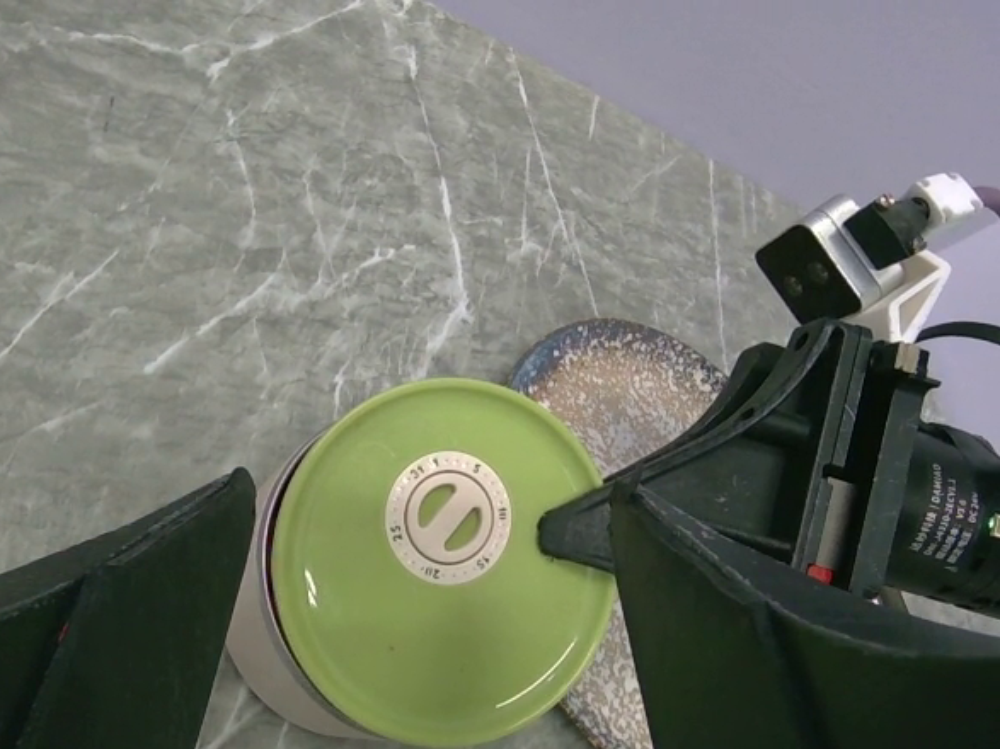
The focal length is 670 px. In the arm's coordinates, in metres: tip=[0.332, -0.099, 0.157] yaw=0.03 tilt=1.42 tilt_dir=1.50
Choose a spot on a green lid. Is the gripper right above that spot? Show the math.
Green lid: pixel (430, 620)
Going straight down, the gripper lands at: (316, 563)
Error right in the image ≈ 0.038 m
Error up in the image ≈ -0.012 m
Image right, in the arm's axes = (cos(yaw), sin(yaw)) = (cos(0.03), sin(0.03)) = (1.000, 0.030)
Image up, in the arm's axes = (-sin(yaw), cos(yaw)) = (-0.030, 1.000)
Move = error right * image right + error up * image up = 0.038 * (1.000, 0.030) + (-0.012) * (-0.030, 1.000) = (0.038, -0.011) m
New position = tip + move = (0.332, -0.099) + (0.038, -0.011) = (0.370, -0.110) m
Length of the move = sqrt(0.038^2 + (-0.011)^2) = 0.040 m
Lined up (within 0.02 m)? 0.040 >= 0.02, so no
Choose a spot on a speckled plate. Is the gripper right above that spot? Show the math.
Speckled plate: pixel (622, 383)
Going straight down, the gripper lands at: (316, 563)
Error right in the image ≈ 0.209 m
Error up in the image ≈ 0.166 m
Image right, in the arm's axes = (cos(yaw), sin(yaw)) = (cos(0.03), sin(0.03)) = (1.000, 0.030)
Image up, in the arm's axes = (-sin(yaw), cos(yaw)) = (-0.030, 1.000)
Move = error right * image right + error up * image up = 0.209 * (1.000, 0.030) + 0.166 * (-0.030, 1.000) = (0.204, 0.172) m
New position = tip + move = (0.332, -0.099) + (0.204, 0.172) = (0.536, 0.073) m
Length of the move = sqrt(0.204^2 + 0.172^2) = 0.267 m
Lined up (within 0.02 m)? 0.267 >= 0.02, so no
